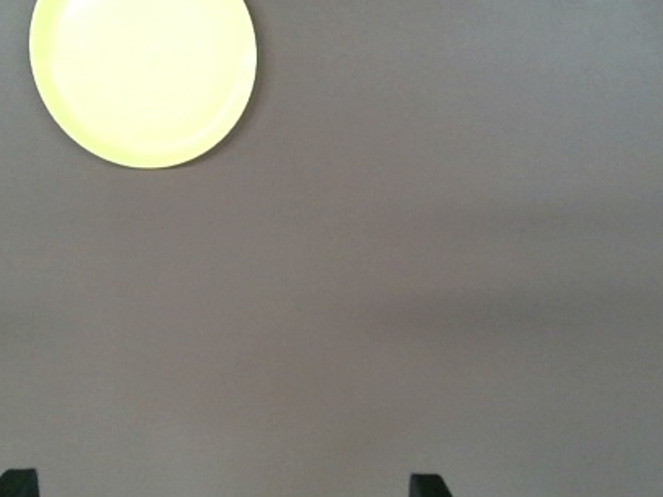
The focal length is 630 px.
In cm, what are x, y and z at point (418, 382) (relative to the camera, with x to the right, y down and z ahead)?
(8.5, 13.3, 63.2)

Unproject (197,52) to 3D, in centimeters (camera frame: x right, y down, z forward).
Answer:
(-11.3, -16.4, 52.1)

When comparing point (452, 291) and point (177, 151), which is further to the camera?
point (452, 291)

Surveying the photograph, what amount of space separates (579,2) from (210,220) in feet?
1.20

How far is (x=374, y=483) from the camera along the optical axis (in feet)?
2.16

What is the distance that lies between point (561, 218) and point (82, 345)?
466 mm

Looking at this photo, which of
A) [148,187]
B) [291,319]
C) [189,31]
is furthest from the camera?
[291,319]

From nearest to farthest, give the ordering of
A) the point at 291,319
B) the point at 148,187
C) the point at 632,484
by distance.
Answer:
the point at 148,187
the point at 291,319
the point at 632,484

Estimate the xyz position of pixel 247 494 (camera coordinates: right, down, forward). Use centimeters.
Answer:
(-8.8, 25.7, 64.4)

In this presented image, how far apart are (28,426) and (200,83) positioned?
1.235 feet

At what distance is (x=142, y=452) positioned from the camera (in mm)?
617

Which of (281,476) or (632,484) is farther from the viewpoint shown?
(632,484)

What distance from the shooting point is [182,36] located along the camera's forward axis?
51.6 centimetres

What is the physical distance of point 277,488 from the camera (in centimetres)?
64.6

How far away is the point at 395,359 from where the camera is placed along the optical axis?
2.042 feet

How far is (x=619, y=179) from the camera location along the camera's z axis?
600 mm

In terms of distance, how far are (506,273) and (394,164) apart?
6.00 inches

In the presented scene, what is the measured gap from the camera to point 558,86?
22.45 inches

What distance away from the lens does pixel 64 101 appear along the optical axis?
0.52 metres

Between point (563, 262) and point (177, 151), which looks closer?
point (177, 151)

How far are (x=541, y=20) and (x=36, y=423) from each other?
23.56 inches

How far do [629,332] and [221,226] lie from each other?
412mm

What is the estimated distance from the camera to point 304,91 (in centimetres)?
54.5
